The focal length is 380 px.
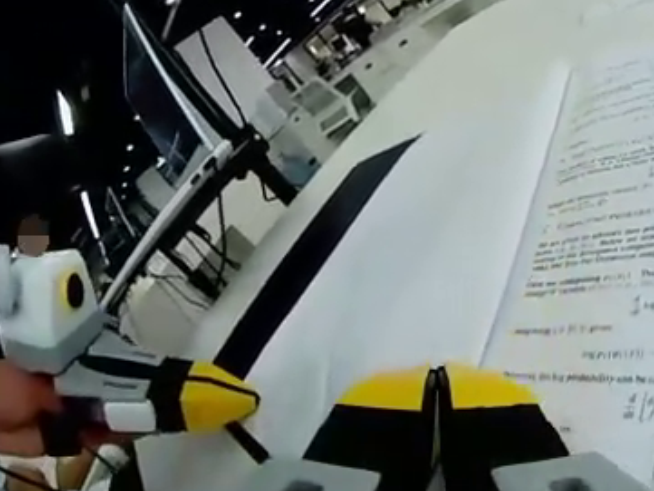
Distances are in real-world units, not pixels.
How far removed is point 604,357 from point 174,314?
1633 millimetres

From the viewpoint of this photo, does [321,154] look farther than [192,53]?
No

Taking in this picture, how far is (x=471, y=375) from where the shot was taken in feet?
0.326

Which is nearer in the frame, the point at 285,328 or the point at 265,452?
the point at 265,452

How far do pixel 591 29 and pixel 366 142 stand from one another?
0.338 meters

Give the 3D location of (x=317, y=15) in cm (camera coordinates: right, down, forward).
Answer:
(-31.2, -333.9, 495.8)

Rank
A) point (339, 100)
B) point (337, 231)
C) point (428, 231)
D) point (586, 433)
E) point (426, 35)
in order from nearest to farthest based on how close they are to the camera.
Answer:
point (586, 433) < point (428, 231) < point (337, 231) < point (426, 35) < point (339, 100)

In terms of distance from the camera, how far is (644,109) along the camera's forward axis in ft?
0.416

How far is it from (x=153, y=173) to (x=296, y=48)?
9.384ft

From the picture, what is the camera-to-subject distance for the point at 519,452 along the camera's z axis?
0.064 metres

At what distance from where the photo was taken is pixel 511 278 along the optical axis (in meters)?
0.134

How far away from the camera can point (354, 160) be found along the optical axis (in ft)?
1.664

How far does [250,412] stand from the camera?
0.220 meters

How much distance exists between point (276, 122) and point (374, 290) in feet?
13.026

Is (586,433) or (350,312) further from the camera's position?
(350,312)

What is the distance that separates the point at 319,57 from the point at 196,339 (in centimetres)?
535.2

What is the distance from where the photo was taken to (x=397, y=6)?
459.5 cm

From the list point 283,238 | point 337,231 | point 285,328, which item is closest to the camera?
point 285,328

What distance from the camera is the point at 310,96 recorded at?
3210 millimetres

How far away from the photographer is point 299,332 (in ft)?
0.818

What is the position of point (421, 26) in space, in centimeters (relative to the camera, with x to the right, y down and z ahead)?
(57.4, -149.0, 224.5)

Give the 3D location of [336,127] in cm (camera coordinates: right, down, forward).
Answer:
(5.5, -101.8, 324.5)

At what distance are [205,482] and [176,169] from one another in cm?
59.0
